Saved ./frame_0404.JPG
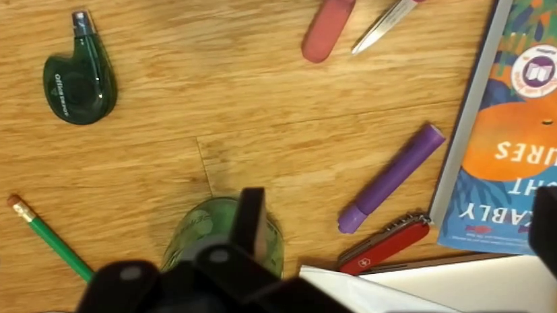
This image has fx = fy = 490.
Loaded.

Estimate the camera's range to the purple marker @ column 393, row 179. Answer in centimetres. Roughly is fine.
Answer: 40
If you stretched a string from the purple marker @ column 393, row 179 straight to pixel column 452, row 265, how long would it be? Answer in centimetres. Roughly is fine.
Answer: 11
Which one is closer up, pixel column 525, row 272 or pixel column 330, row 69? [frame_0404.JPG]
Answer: pixel column 330, row 69
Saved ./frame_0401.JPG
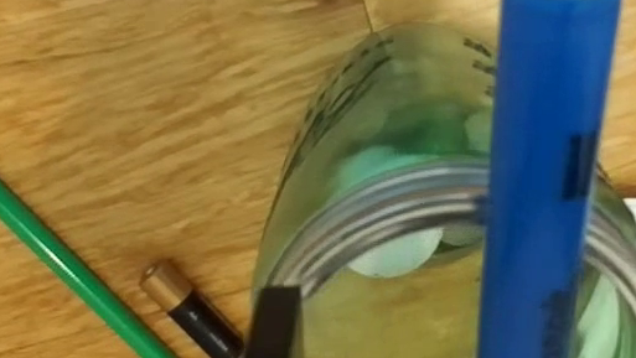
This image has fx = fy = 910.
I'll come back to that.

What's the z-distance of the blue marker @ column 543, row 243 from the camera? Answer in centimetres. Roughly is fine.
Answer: 15
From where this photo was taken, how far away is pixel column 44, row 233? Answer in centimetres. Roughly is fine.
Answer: 35
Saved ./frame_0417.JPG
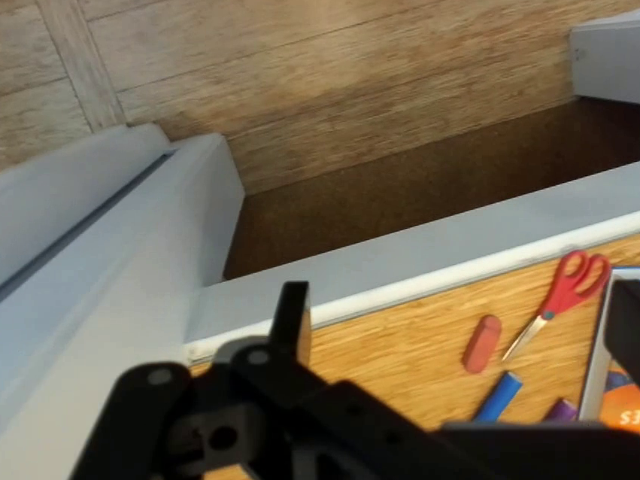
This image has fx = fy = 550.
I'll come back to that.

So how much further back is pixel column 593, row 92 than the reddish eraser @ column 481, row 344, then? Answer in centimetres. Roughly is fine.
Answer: 60
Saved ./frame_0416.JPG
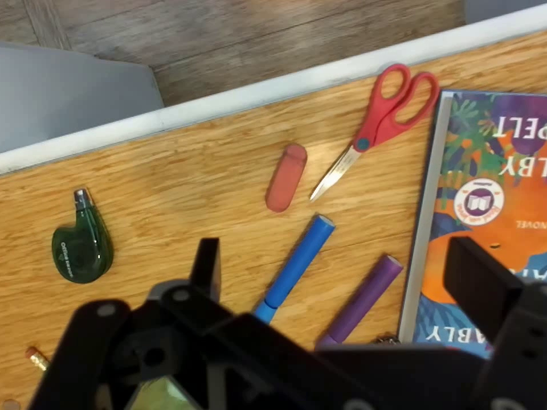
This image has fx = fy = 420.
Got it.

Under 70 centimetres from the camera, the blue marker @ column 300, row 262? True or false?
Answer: true
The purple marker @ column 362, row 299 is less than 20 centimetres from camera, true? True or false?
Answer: false
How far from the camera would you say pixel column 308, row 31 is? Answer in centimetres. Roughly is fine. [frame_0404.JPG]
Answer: 36
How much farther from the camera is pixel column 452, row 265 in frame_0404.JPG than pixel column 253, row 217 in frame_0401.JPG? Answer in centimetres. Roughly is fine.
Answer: 9
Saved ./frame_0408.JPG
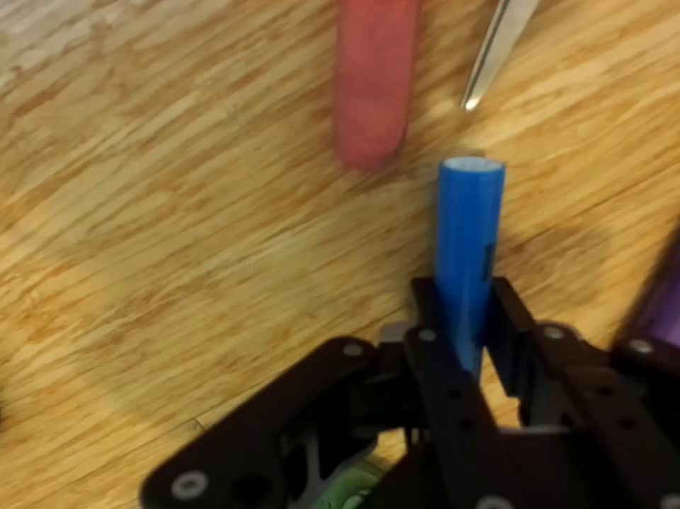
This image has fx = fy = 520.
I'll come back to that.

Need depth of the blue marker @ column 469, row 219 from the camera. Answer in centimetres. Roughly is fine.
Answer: 14
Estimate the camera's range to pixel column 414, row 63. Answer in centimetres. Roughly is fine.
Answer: 15
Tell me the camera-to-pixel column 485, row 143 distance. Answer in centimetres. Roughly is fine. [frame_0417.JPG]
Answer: 123
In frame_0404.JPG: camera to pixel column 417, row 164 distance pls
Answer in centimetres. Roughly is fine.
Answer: 39
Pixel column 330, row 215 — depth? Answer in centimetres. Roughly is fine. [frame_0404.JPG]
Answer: 43
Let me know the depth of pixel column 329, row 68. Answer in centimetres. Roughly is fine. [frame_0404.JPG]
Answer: 38
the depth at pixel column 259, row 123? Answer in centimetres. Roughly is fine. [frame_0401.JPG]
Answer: 34
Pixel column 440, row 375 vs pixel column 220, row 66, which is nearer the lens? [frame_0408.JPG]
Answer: pixel column 440, row 375
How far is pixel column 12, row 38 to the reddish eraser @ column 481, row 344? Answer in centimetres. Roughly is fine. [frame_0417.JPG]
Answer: 106
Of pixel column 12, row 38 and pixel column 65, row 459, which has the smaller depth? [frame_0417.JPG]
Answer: pixel column 65, row 459
